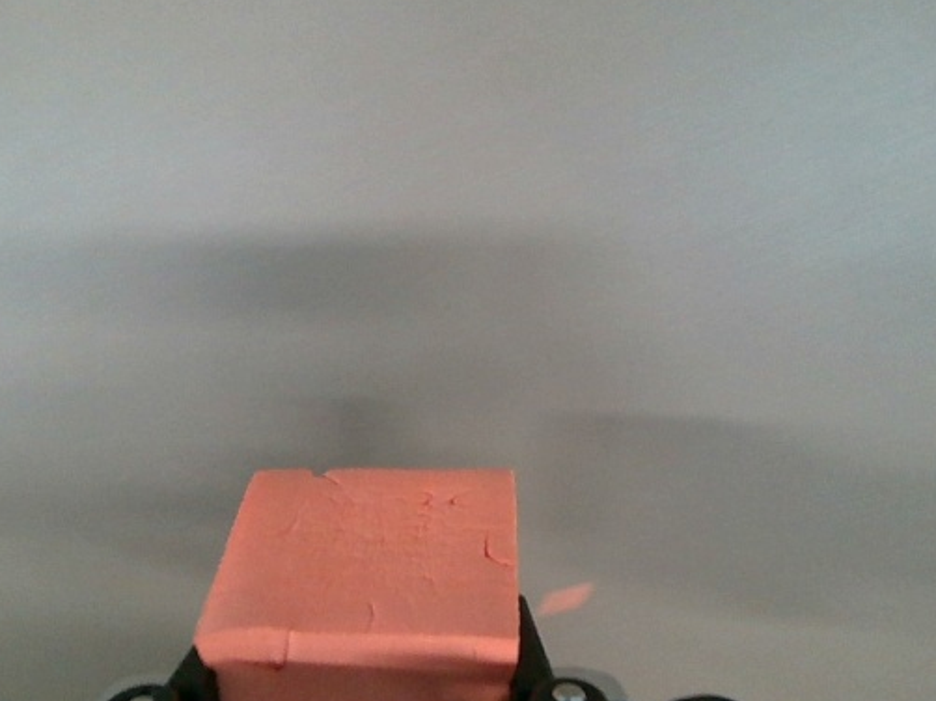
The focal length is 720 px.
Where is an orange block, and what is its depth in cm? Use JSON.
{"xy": [357, 634], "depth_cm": 12.8}
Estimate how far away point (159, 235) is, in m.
0.26
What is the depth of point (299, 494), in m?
0.16
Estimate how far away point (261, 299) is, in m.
0.26
